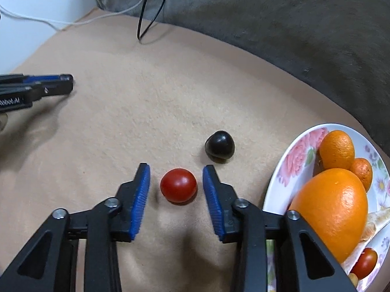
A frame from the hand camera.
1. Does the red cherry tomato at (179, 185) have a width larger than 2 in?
no
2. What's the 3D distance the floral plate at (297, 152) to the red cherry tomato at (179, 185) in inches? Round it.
4 in
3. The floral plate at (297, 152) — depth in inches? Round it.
4 in
